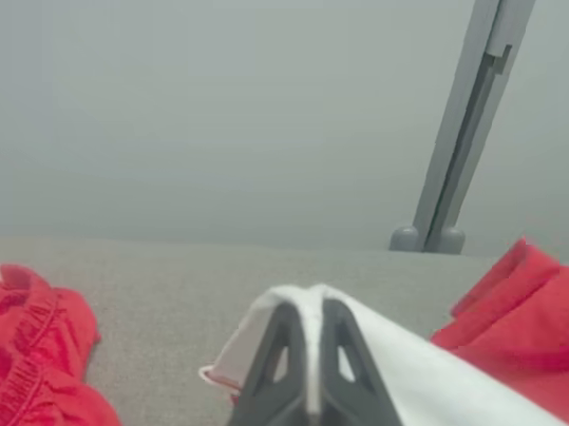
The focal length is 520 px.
Need depth of the spot at pixel (417, 218) from the camera. Tell me briefly.
=> Close to 70.8 cm.
Can you measure the spot at pixel (106, 158) to the spot at pixel (468, 188)? Answer in a sentence.
=> It's about 46.5 cm.
The spot at pixel (132, 100) — depth? Answer in a sentence.
=> It's roughly 60.4 cm from the lens.
What depth would a depth sensor at the camera report for the spot at pixel (197, 84)? Tell me briefly.
=> Depth: 60.1 cm.
